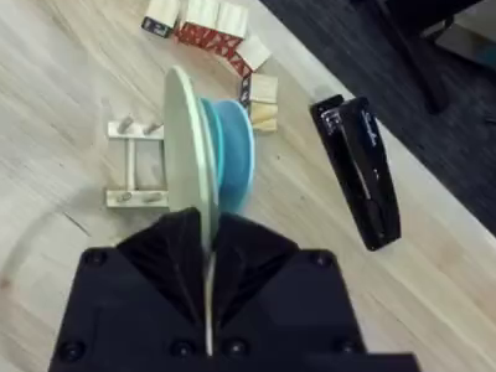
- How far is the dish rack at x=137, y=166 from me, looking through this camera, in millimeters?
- 462 millimeters from the camera.
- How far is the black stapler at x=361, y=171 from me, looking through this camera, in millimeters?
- 495 millimeters from the camera.
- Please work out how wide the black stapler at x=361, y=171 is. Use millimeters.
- About 62 millimeters, judging by the image.
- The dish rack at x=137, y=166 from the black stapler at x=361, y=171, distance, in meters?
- Roughly 0.242 meters.
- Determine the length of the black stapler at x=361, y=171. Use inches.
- Roughly 6.9 inches at its longest.
